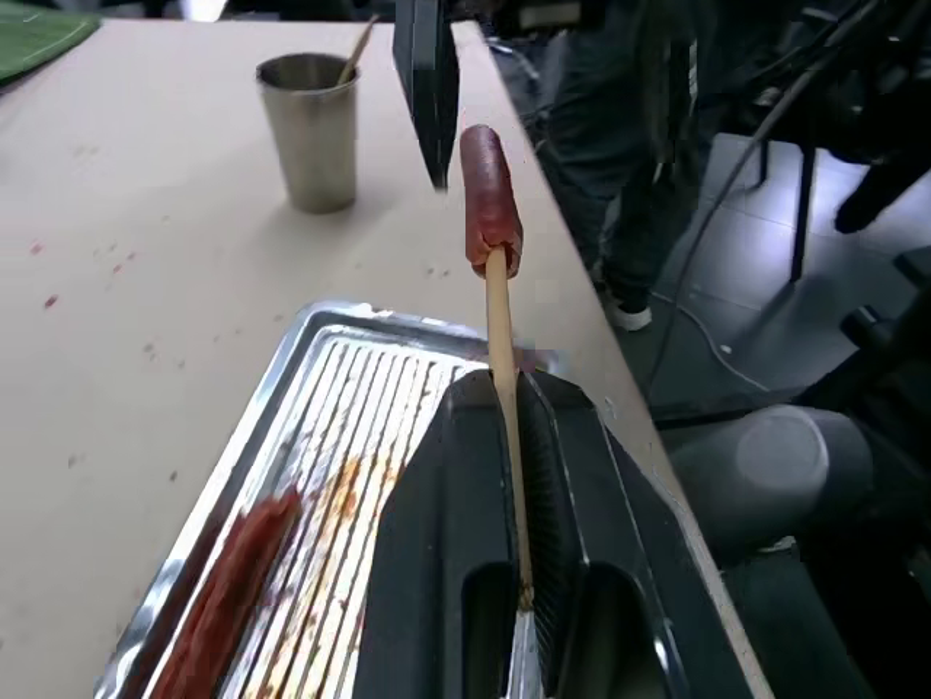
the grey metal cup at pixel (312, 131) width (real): 5 centimetres
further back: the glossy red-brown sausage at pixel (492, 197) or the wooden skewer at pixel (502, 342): the glossy red-brown sausage
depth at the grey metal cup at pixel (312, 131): 35 centimetres
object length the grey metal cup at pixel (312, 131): 10 centimetres
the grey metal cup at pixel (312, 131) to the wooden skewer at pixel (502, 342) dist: 29 centimetres
